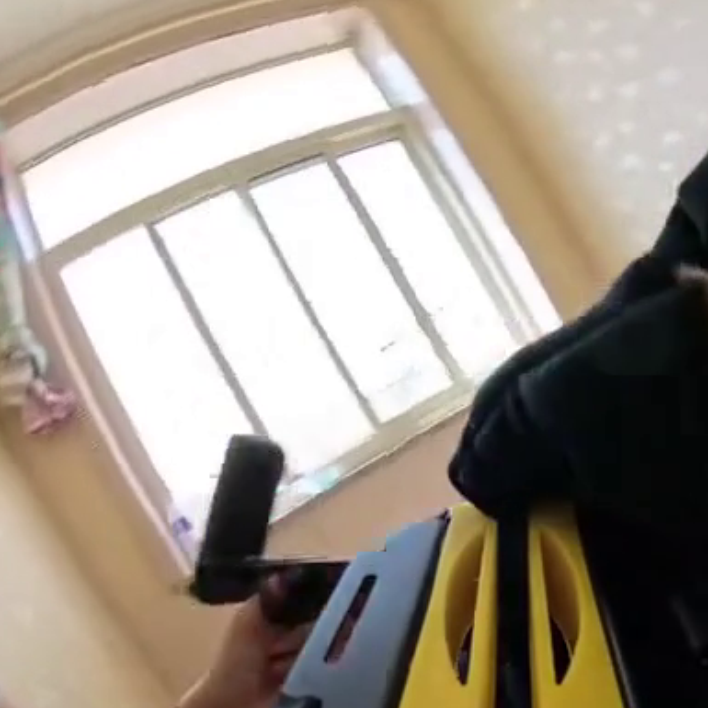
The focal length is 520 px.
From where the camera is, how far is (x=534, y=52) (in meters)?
1.985

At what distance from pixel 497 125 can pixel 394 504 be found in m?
1.770

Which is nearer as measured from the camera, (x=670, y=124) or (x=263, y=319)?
(x=670, y=124)

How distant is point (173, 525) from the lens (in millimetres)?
1792

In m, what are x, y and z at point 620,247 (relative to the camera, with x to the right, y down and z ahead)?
(1.049, -0.492, 1.968)

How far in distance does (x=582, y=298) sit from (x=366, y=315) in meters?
0.917

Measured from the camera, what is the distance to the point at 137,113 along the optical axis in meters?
2.399

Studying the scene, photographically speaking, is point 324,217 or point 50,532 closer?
point 50,532

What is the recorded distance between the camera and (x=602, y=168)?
6.279ft

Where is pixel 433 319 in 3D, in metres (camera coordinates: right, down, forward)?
(0.332, -0.154, 2.261)

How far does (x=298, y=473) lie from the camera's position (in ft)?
6.384

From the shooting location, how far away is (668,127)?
1.554 meters

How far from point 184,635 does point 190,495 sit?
0.502m

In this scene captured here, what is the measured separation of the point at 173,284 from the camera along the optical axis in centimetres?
217.3

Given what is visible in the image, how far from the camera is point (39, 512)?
5.514ft

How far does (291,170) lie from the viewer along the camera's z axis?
7.867 feet

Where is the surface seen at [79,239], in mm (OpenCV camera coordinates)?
(-1189, -543, 2190)

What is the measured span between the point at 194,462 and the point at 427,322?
108.7 centimetres

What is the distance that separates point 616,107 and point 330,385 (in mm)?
1518

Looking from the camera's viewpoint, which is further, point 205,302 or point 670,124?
point 205,302

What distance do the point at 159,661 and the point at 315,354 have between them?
1284mm
